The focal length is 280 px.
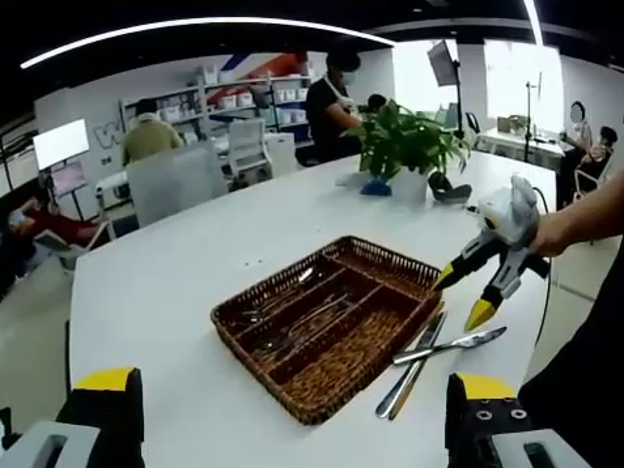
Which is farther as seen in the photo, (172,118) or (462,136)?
(172,118)

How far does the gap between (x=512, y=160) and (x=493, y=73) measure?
3838 mm

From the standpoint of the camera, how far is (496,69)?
11.661 feet

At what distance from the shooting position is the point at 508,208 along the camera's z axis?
27.1 centimetres

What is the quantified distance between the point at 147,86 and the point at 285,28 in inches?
115.14

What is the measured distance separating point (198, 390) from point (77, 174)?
3053 mm

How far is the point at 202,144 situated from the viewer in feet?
4.03

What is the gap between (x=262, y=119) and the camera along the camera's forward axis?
2789 mm

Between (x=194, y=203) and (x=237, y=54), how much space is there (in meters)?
4.94

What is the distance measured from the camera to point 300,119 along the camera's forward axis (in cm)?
566.7

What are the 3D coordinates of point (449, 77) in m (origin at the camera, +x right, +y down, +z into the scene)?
(1.080, -1.219, 1.713)

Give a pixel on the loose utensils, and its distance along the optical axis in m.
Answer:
(440, 353), 0.363 m

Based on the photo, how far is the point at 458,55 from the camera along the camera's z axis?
13.213ft

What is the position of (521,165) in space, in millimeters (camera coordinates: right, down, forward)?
(1354, -451, 1370)

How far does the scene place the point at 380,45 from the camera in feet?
16.37

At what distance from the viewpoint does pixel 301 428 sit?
283 millimetres

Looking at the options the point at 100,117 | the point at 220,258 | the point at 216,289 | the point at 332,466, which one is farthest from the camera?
the point at 100,117
